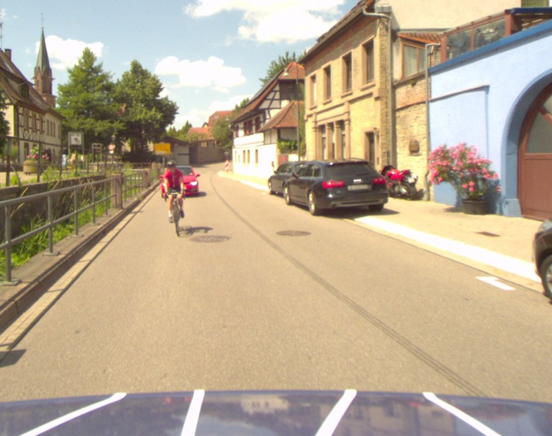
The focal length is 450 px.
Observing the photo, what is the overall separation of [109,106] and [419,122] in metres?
44.5

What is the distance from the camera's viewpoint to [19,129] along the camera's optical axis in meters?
31.7

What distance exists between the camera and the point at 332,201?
11.4 m

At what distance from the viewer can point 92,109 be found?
181ft

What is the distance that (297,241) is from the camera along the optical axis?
9.33 meters

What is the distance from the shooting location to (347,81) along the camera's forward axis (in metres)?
19.9

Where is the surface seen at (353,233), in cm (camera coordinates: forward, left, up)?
(1006, -155, -30)

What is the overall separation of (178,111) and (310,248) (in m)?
54.8

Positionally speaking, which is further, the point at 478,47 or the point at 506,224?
the point at 478,47

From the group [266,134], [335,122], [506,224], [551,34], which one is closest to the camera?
[551,34]

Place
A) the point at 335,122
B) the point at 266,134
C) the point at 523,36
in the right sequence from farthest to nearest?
the point at 266,134, the point at 335,122, the point at 523,36

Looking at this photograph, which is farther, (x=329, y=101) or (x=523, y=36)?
(x=329, y=101)

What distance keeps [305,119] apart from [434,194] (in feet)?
41.5

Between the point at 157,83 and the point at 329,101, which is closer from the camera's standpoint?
the point at 329,101

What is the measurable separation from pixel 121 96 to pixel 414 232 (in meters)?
52.1

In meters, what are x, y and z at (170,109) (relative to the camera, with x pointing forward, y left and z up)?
(59.32, 14.86, 14.95)

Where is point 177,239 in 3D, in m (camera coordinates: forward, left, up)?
(9.17, 2.10, -0.45)

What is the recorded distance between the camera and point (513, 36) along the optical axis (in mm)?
10942

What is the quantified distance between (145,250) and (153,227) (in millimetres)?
2948

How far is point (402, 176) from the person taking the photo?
49.0 ft

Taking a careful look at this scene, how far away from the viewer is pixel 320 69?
22722 mm

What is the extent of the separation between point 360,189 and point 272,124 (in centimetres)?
2191

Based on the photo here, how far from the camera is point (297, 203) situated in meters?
14.4
